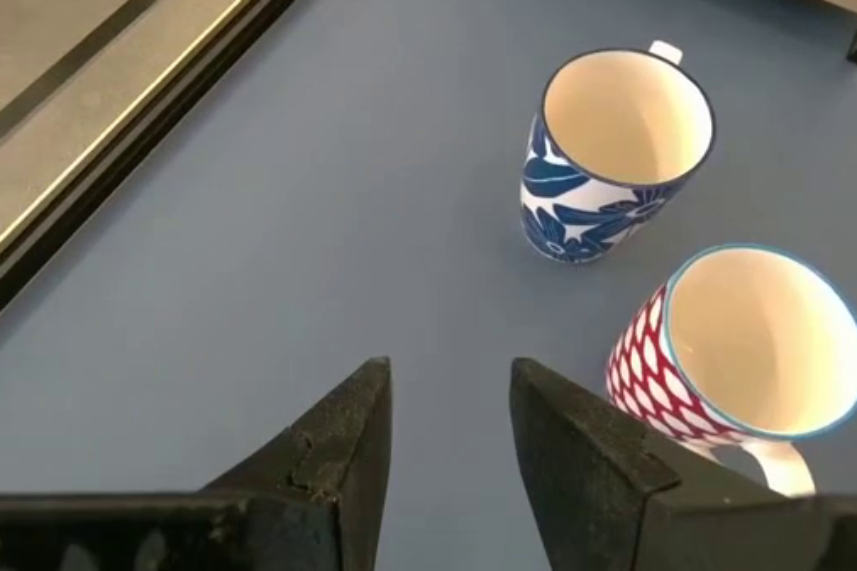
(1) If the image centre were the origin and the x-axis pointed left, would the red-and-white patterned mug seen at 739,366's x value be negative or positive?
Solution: negative
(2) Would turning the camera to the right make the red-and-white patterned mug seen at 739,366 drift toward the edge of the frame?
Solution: no
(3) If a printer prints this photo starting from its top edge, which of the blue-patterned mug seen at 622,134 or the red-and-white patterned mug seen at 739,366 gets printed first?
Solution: the blue-patterned mug
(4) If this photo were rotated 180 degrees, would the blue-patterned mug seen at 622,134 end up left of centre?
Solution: yes
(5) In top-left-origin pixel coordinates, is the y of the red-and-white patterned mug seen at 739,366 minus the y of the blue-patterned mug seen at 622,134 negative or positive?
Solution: positive
